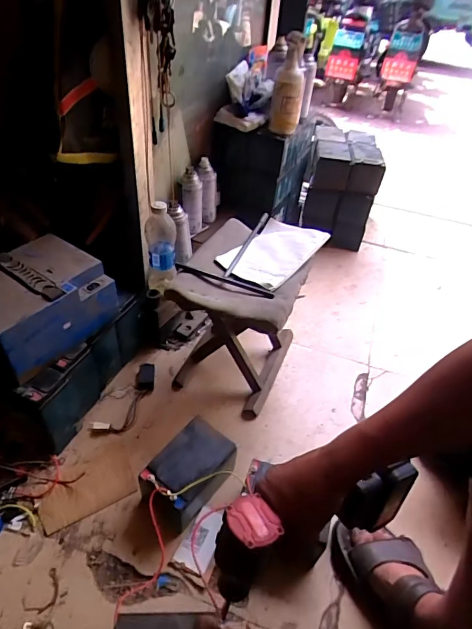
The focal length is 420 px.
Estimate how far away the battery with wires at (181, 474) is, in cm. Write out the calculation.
Opposite edges: (226, 437), (160, 515)
Real size ≈ 18.0 cm
Size in the image = √((226 − 160)² + (515 − 437)²) = 102 px
Distance from the camera = focal length × real size / size in the image = 420 × 18.0 / 102 = 74.1 cm
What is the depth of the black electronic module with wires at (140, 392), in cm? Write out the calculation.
Opposite edges: (153, 364), (94, 435)
Real size ≈ 19.9 cm
Size in the image = √((153 − 94)² + (435 − 364)²) = 92 px
Distance from the camera = focal length × real size / size in the image = 420 × 19.9 / 92 = 90.8 cm
